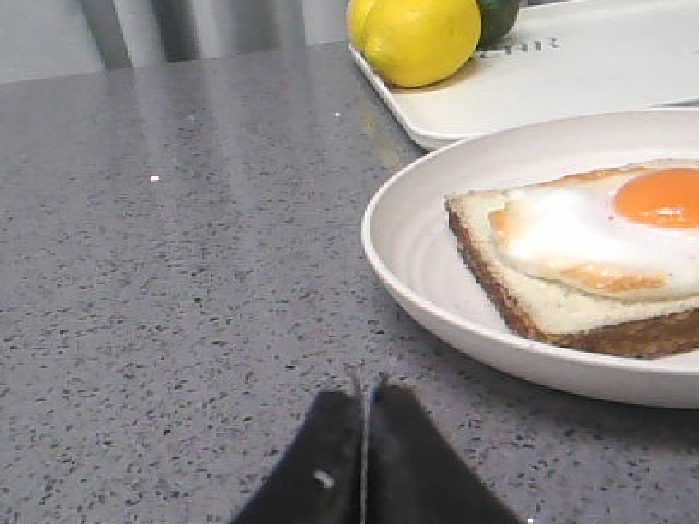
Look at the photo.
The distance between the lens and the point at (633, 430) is 22.1 centimetres.
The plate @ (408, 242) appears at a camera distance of 30.9 centimetres.
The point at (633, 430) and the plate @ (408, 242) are 11.5 centimetres apart.
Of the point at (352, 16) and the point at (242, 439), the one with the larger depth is the point at (352, 16).
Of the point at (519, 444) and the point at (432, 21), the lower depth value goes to the point at (519, 444).
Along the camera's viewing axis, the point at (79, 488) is 22.8 centimetres out.
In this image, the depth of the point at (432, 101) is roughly 49.8 centimetres.
